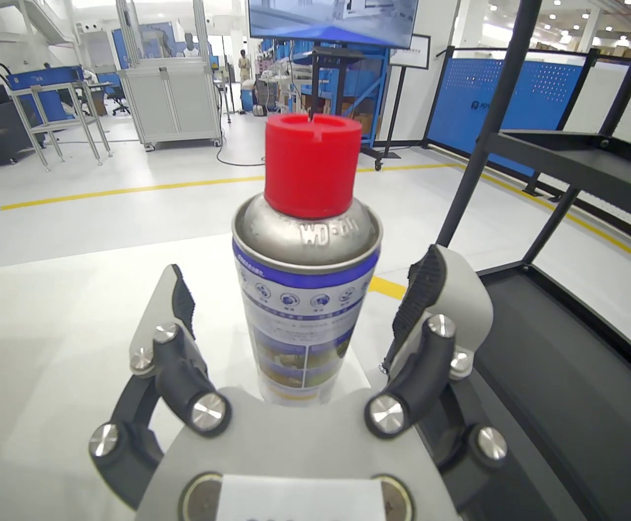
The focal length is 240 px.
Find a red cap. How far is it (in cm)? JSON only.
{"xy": [309, 158], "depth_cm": 7.1}
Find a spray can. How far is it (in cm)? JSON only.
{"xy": [305, 243], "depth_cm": 8.1}
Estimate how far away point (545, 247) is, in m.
1.346
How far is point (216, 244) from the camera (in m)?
0.329
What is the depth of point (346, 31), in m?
2.129
